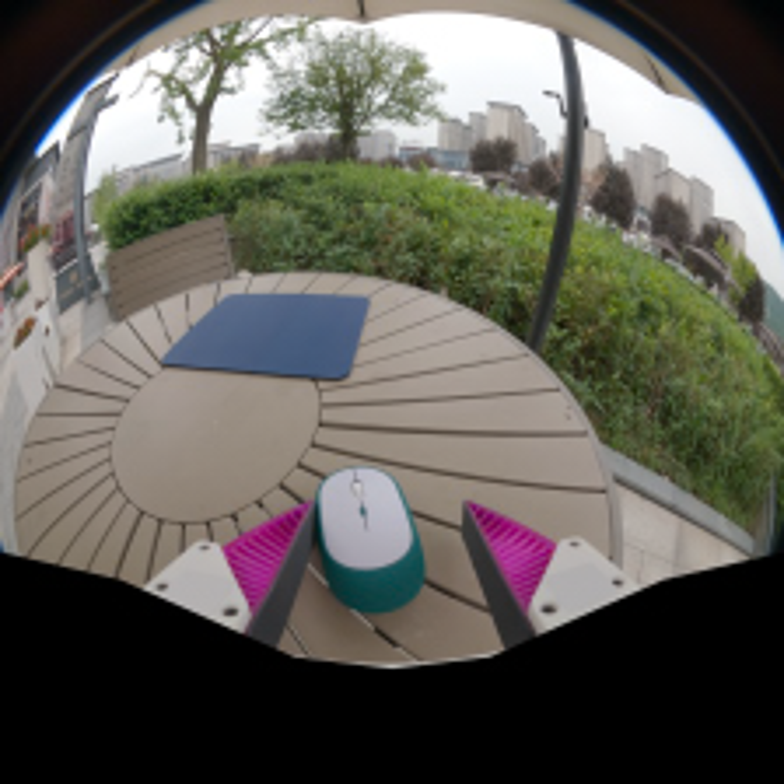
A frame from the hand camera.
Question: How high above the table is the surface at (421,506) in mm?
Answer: about 0 millimeters

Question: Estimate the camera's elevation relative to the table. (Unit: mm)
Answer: about 198 millimeters

